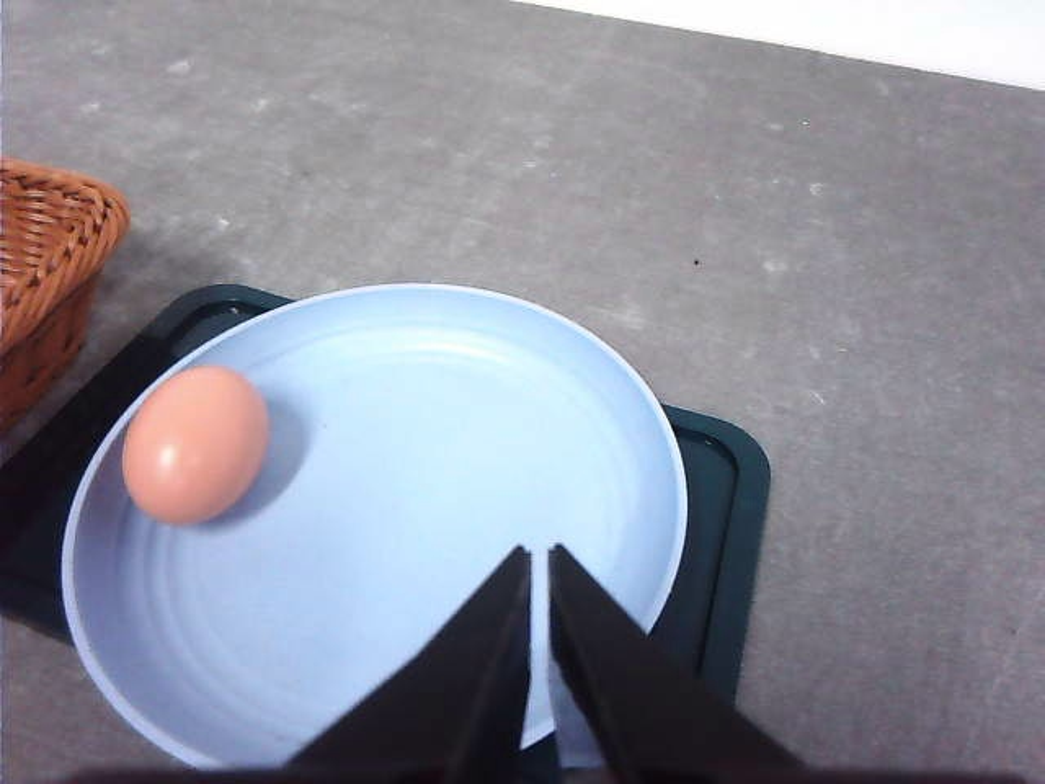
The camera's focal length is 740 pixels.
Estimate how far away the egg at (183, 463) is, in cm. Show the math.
Physical size: about 5.4 cm
Opposite edges: (149, 515), (241, 376)
Size in the image = sqrt((241 - 149)^2 + (515 - 376)^2) = 167 px
Depth = focal length * physical size / size in the image = 740 * 5.4 / 167 = 23.9 cm
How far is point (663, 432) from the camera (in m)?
0.260
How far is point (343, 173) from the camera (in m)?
0.423
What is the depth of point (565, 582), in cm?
10.7
